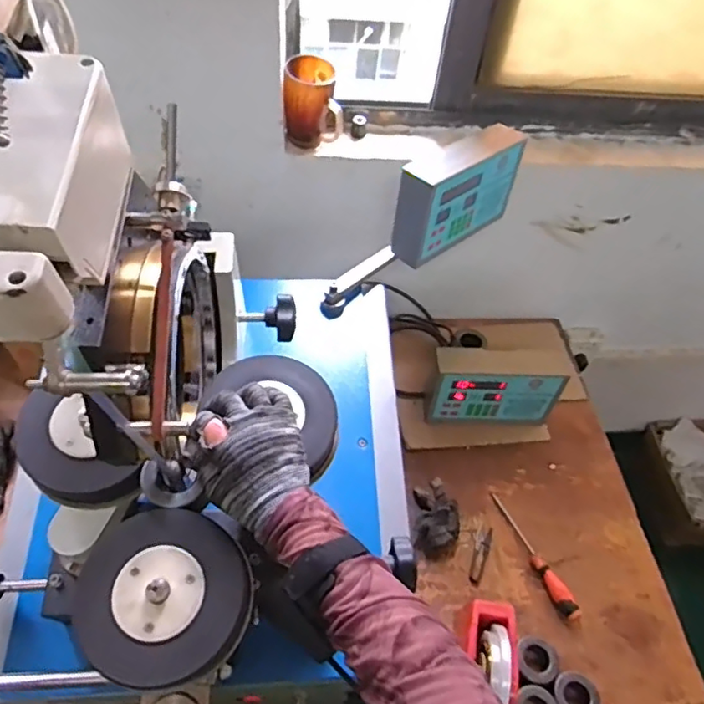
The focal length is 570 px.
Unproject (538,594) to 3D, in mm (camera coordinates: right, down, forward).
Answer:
(285, 373, 876)

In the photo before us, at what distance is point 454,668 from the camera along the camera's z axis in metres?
0.36

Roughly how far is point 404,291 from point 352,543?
2.418 ft

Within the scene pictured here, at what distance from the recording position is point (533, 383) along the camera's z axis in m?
0.99

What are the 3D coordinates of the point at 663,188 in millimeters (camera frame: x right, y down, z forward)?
(547, -287, 1002)

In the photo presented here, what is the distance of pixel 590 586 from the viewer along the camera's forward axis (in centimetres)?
89.0

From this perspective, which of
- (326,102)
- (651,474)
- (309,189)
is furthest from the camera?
(651,474)

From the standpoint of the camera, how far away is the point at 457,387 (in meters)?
0.99

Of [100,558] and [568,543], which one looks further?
[568,543]

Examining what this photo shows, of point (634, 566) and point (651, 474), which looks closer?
point (634, 566)

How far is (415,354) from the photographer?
1.12 meters

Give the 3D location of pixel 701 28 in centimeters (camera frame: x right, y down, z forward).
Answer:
(55.3, -51.0, 90.2)

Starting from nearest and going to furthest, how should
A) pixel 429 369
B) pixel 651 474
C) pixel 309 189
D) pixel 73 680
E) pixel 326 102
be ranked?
pixel 73 680, pixel 326 102, pixel 309 189, pixel 429 369, pixel 651 474

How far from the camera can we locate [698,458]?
1.56 m

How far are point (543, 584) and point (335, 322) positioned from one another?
0.52 m

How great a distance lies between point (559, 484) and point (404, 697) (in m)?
0.71

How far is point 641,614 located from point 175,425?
0.79m

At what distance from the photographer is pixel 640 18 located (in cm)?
88.9

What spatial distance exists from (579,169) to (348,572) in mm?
818

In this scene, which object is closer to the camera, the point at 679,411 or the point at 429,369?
the point at 429,369

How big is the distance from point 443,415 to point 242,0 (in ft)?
2.36

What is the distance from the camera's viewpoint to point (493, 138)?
2.844 ft

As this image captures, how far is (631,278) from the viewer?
1193mm
